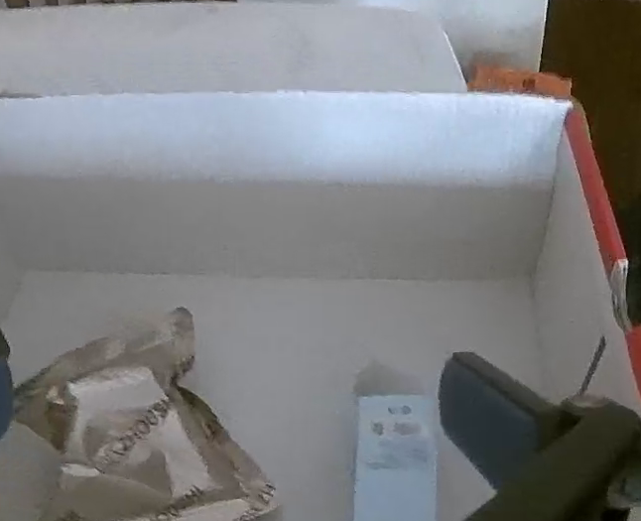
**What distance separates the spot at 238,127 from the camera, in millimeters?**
322 mm.

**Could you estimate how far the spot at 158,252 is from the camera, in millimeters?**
377 mm.

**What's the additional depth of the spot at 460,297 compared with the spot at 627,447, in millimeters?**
291 mm.

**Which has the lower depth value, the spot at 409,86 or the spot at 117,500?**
The spot at 117,500.

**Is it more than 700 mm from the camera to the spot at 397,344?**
No.

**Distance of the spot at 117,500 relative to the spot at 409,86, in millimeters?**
361 mm.

